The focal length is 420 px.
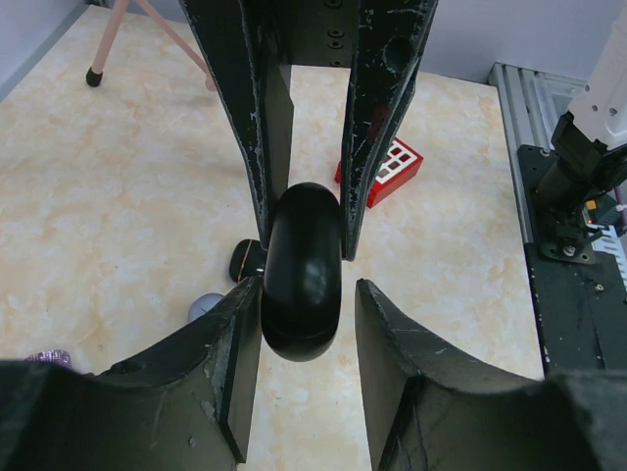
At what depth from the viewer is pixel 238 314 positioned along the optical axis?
105mm

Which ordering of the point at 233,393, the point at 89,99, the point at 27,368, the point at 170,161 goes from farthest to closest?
the point at 89,99, the point at 170,161, the point at 233,393, the point at 27,368

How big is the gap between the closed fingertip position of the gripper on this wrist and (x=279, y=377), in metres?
0.278

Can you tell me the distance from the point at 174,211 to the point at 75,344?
176mm

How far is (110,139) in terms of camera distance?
0.542 meters

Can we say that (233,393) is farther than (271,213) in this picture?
No

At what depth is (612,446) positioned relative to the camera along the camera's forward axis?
0.031 meters

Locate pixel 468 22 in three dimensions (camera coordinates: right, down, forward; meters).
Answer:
(0.259, -0.356, 0.707)

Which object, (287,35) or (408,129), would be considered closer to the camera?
(287,35)

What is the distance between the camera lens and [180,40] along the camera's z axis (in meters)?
0.547

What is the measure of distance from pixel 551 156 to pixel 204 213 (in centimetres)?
50.1

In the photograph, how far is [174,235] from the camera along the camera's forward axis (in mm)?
474

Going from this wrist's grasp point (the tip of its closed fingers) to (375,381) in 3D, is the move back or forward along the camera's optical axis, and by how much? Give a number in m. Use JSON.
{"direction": "back", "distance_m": 0.053}

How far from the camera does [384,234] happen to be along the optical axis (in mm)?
513

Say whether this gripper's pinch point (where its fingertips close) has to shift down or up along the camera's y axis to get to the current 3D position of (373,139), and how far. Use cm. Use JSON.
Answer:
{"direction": "up", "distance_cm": 4.9}

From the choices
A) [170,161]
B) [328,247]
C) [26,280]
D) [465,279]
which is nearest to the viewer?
[328,247]

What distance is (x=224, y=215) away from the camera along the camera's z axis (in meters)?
0.498

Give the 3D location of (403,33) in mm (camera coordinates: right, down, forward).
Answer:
(23, -52, 109)

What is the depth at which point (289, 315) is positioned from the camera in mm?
132

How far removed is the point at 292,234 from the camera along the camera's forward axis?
14.2 cm

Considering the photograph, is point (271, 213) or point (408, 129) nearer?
point (271, 213)

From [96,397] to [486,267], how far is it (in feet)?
1.702

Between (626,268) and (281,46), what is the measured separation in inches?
21.84

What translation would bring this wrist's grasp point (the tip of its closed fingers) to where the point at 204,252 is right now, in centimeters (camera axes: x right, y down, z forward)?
(-11.8, 0.0, 31.6)

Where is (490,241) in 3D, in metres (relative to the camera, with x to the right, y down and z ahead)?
(0.219, 0.008, 0.528)

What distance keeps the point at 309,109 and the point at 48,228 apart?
1.236 feet

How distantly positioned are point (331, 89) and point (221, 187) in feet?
0.854
